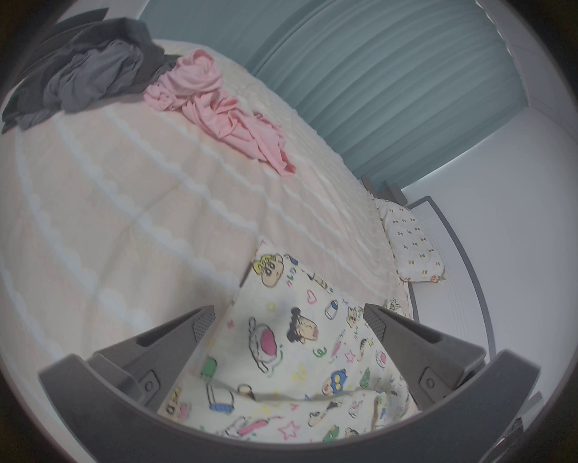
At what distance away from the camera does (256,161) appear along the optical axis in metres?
0.290

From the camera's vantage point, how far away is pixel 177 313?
0.109 metres

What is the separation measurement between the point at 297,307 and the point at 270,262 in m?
0.070

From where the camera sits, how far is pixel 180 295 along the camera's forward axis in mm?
118

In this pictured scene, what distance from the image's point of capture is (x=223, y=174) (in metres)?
0.219

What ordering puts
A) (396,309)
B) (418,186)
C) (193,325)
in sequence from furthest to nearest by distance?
(418,186)
(396,309)
(193,325)

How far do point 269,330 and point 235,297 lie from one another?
5.4cm

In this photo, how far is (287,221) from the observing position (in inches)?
10.64

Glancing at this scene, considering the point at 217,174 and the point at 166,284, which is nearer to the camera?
the point at 166,284

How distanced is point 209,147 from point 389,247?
0.949m

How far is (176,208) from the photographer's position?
15.1 centimetres

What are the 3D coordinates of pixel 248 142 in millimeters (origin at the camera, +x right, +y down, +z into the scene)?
(-76, -171, 268)

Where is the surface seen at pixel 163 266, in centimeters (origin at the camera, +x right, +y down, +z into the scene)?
(-11.5, 3.2, 11.9)

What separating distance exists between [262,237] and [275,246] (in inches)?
0.85

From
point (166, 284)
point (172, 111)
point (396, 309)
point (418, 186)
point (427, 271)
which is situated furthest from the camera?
point (418, 186)

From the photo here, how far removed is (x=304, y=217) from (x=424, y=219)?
1.277 m

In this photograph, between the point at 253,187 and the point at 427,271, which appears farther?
the point at 427,271

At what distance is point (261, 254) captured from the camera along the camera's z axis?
19.0 cm

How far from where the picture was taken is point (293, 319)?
0.181 m

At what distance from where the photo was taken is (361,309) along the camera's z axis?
0.299 meters

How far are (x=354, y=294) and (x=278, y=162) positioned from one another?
33.1 cm

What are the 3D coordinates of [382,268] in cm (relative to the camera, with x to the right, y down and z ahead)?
(36.2, 14.2, 53.6)

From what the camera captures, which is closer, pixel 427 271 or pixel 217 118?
pixel 217 118
